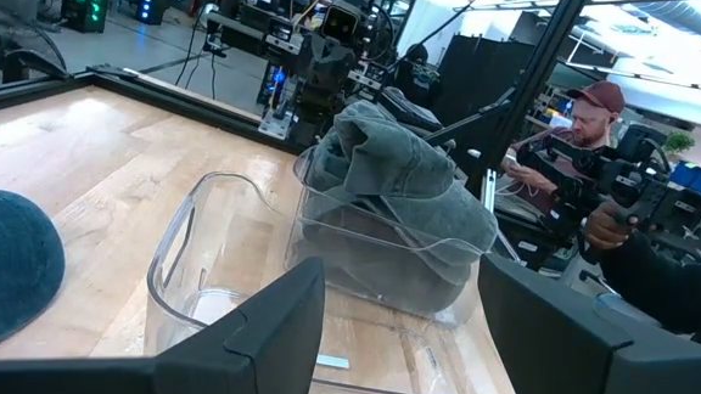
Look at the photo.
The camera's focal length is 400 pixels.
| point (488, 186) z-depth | 77.1 cm. |
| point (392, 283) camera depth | 40.8 cm. |
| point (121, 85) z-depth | 68.8 cm. |
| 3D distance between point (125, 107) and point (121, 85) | 7.0 cm. |
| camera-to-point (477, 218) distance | 39.6 cm. |
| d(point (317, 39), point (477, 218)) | 33.3 cm. |
